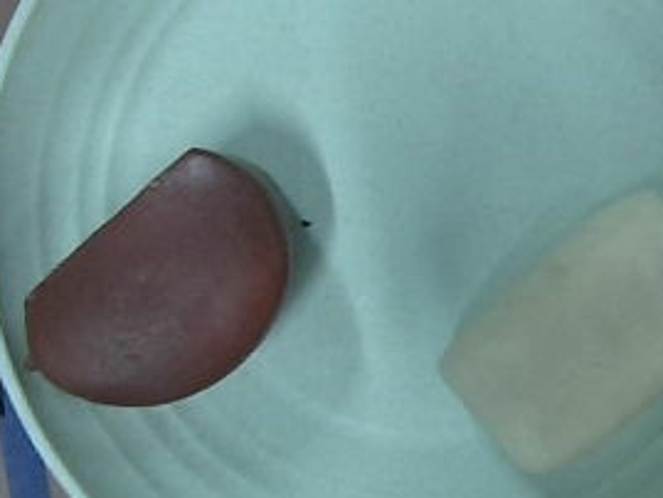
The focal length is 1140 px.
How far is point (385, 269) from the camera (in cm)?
27.2
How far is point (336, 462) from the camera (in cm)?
27.3
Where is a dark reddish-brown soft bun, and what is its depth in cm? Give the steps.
Location: (166, 297)
Endpoints: (66, 391), (273, 201)
Apparent size = √((273 - 66)² + (391 - 201)²) = 281 px
Physical size ≈ 5.9 cm
Distance = focal length × physical size / apparent size = 1140 × 5.9 / 281 = 23.9 cm
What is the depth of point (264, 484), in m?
0.272
